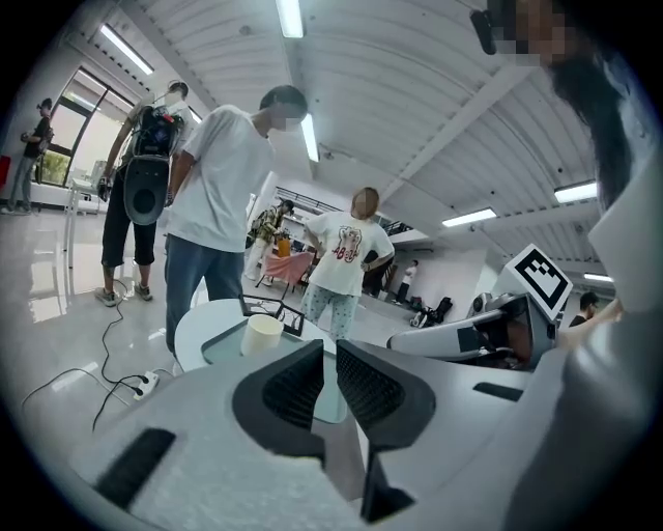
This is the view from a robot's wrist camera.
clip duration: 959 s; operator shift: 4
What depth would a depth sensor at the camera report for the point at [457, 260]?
3.91 meters

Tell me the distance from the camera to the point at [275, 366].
0.07 meters

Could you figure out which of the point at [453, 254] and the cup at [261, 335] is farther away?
the point at [453, 254]

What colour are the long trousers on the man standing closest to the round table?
His trousers are blue.

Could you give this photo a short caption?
A gripper's view of a busy robotics workspace

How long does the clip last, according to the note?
959 s

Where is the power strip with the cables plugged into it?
On the floor, left of the round table

